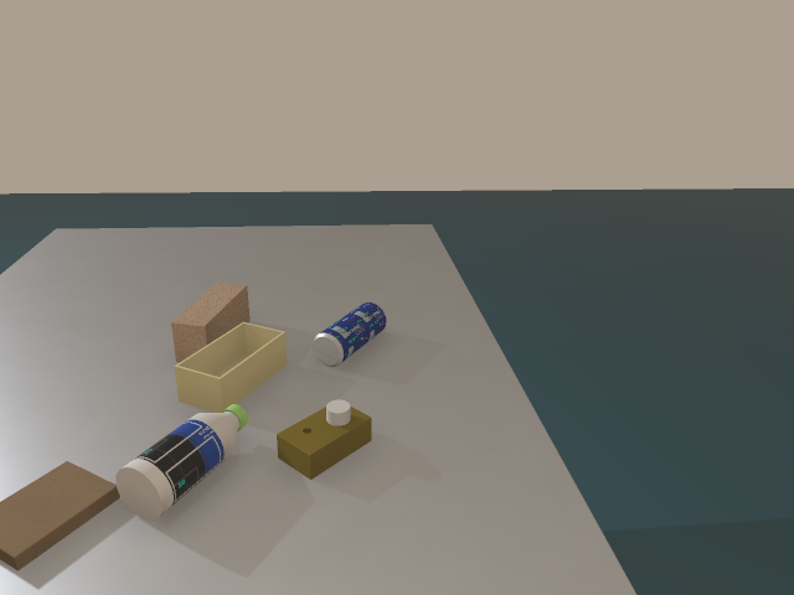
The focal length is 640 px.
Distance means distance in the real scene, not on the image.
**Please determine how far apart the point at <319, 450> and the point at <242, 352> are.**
roughly 0.296 m

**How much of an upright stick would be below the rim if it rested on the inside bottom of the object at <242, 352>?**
roughly 0.050 m

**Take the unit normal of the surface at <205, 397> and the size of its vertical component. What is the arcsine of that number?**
roughly 0 deg

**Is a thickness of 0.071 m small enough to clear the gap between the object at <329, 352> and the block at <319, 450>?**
yep

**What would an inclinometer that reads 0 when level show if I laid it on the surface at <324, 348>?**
roughly 90 deg

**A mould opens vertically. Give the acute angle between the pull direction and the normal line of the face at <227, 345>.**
roughly 90 deg

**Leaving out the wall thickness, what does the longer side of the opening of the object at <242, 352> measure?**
roughly 0.138 m

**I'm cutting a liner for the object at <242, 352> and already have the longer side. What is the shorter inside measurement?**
roughly 0.065 m

